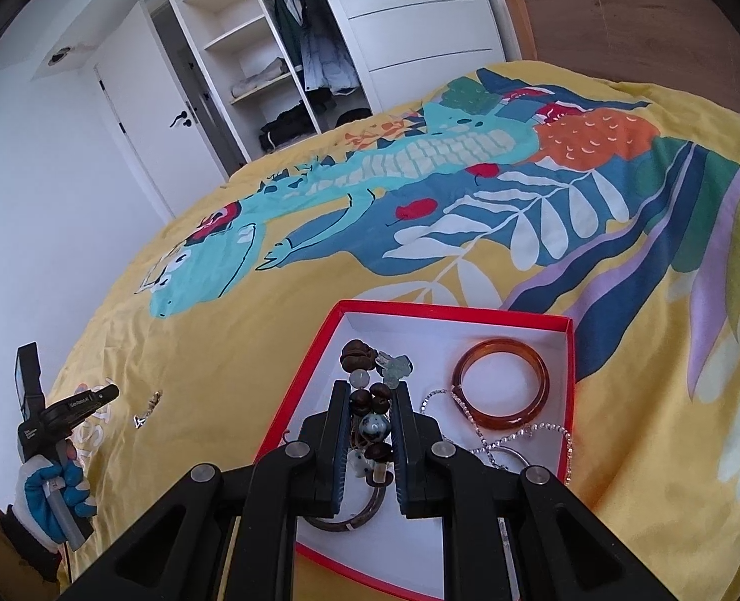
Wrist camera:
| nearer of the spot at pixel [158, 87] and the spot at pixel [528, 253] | spot at pixel [528, 253] |
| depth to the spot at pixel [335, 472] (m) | 0.070 |
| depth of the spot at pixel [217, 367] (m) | 0.341 |
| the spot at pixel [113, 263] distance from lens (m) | 1.546 |
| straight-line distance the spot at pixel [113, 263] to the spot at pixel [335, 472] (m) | 2.291 |
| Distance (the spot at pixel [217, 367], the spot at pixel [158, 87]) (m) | 2.004 |
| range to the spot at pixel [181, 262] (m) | 0.651 |
